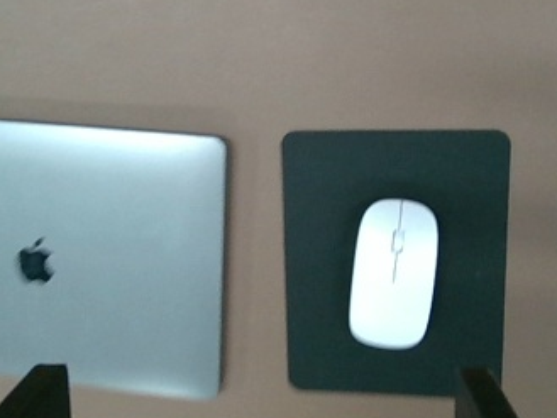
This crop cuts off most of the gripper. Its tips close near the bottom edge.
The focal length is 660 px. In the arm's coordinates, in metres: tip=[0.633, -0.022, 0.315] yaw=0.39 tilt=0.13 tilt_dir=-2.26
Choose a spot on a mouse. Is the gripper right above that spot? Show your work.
Mouse: at (395, 275)
Where the gripper would land: (339, 172)
Error right in the picture ≈ 0.041 m
Error up in the picture ≈ -0.072 m
Picture right, in the arm's axes = (cos(yaw), sin(yaw)) = (cos(0.39), sin(0.39)) = (0.925, 0.380)
Picture up, in the arm's axes = (-sin(yaw), cos(yaw)) = (-0.380, 0.925)
Move = error right × picture right + error up × picture up = 0.041 × (0.925, 0.380) + (-0.072) × (-0.380, 0.925) = (0.065, -0.051) m
Goal = tip + move = (0.633, -0.022) + (0.065, -0.051) = (0.698, -0.073) m
Distance to move = √(0.065² + (-0.051)²) = 0.083 m
Lined up (within 0.02 m)? 0.083 ≥ 0.02, so no
